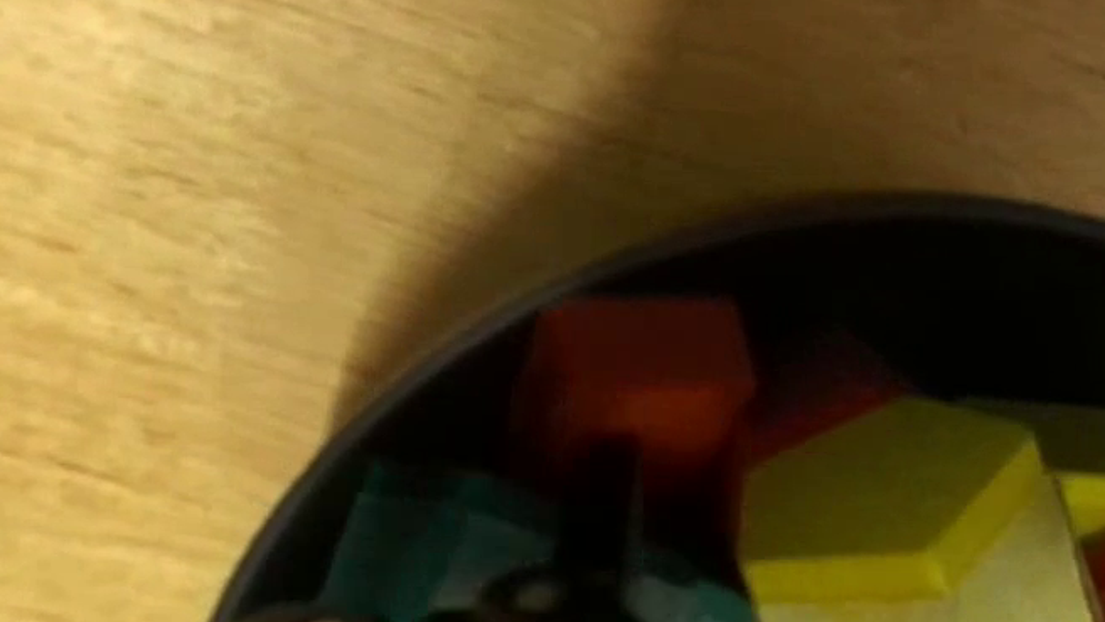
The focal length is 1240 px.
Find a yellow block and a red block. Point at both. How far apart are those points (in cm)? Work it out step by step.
Yellow block: pixel (878, 508), depth ≈ 15.1 cm
Red block: pixel (637, 373), depth ≈ 16.5 cm
Difference in the image plane ≈ 3.5 cm
Depth difference = 16.5 - 15.1 = 1.4 cm
Straight-line distance = sqrt(difference in the image plane^2 + depth difference^2) = sqrt(3.5^2 + 1.4^2) = 3.8 cm
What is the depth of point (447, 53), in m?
0.18
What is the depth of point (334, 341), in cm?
19.4
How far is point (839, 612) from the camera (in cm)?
14.7
